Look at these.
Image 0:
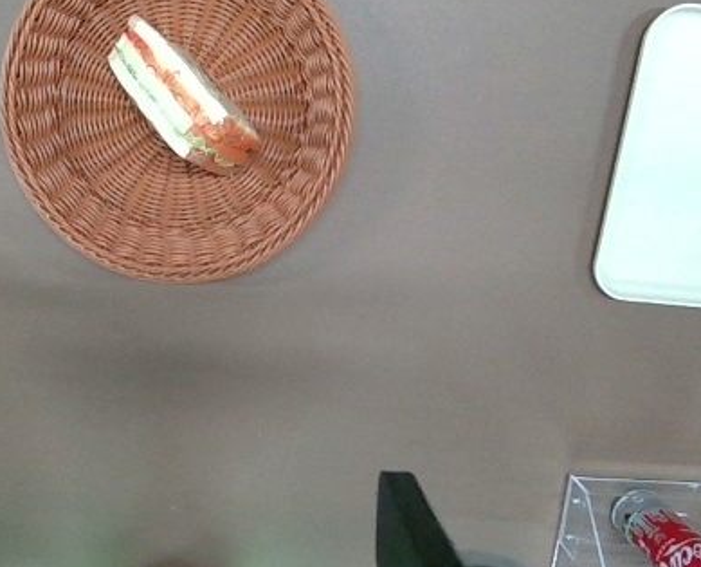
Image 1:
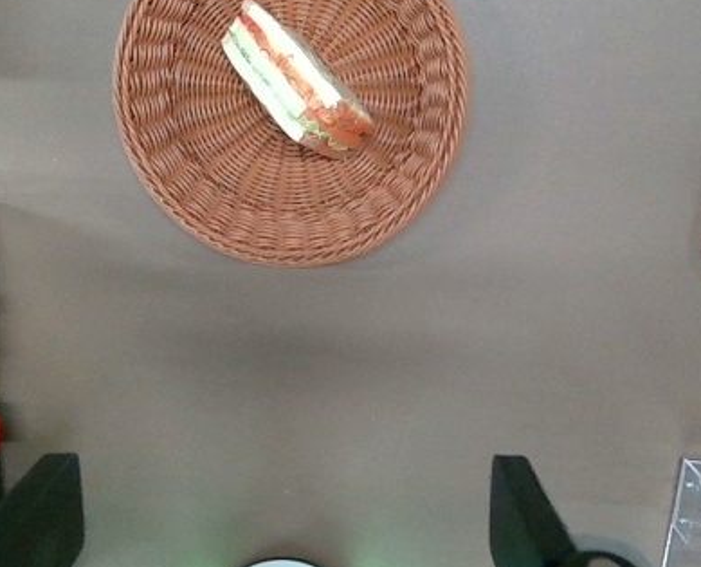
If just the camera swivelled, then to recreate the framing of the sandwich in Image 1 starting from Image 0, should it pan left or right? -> left
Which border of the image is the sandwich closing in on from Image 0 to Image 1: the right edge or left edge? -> right edge
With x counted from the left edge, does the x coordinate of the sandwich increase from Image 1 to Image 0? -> no
